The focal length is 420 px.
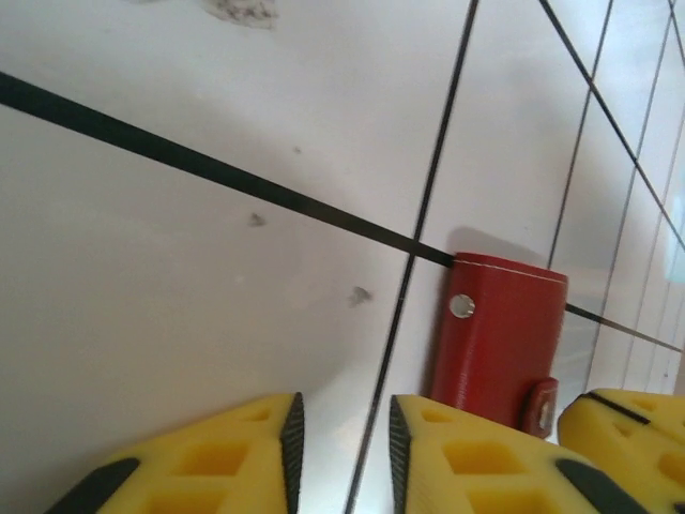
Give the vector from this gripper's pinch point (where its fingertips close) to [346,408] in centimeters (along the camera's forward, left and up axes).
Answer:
(1.6, 0.0, -0.5)

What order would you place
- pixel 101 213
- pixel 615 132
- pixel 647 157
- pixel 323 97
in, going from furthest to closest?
pixel 647 157 → pixel 615 132 → pixel 323 97 → pixel 101 213

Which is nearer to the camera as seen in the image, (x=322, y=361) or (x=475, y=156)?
(x=322, y=361)

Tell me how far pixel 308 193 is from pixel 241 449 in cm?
5.1

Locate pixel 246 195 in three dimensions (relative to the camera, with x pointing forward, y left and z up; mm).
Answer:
(81, 18, 12)

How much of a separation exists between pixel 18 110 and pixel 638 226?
33.9 cm

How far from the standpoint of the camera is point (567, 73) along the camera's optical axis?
0.566ft

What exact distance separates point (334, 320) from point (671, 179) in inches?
14.38

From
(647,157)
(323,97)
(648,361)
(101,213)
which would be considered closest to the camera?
(101,213)

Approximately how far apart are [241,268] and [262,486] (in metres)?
0.039

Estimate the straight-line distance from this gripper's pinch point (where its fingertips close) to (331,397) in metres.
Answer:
0.012

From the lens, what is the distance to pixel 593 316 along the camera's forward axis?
24.7 cm

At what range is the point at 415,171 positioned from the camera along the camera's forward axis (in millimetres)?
115

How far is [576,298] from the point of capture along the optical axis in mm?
221

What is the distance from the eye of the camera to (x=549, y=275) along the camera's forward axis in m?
0.150

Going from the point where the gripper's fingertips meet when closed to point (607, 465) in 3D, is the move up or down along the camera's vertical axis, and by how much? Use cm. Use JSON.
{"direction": "down", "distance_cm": 1.9}

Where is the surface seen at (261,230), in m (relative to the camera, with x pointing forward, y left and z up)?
(0.085, 0.016, 0.006)

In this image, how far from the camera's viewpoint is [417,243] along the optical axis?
0.395 ft

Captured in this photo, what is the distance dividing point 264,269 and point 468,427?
0.159 ft

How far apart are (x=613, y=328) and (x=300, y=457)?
0.883 feet

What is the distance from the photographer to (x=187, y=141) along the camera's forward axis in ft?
0.237

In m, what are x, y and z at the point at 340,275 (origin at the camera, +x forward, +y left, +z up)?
(0.102, 0.000, -0.004)

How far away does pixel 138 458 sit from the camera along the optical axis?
0.212 ft

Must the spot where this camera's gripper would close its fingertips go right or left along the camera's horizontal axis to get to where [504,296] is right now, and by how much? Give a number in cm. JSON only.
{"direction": "right", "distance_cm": 4.9}

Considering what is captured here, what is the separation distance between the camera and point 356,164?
10.0cm

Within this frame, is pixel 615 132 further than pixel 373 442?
Yes

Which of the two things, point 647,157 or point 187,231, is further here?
point 647,157
